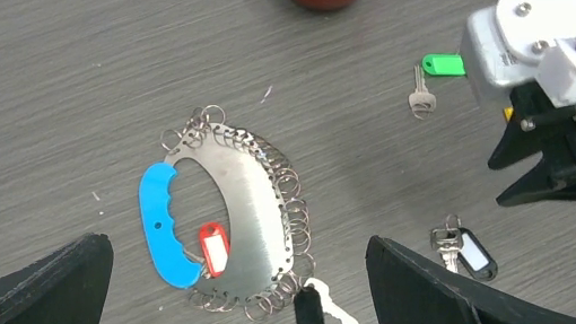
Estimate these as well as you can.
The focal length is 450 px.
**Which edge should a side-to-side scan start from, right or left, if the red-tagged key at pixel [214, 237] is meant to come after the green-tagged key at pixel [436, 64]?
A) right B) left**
A)

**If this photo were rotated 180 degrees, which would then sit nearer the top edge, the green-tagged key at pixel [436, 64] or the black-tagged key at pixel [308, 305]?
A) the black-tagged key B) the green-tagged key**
A)

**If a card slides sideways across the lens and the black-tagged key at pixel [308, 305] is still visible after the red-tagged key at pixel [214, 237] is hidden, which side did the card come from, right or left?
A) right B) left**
B)

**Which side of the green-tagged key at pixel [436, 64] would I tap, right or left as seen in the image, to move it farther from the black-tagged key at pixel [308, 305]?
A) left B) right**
A)

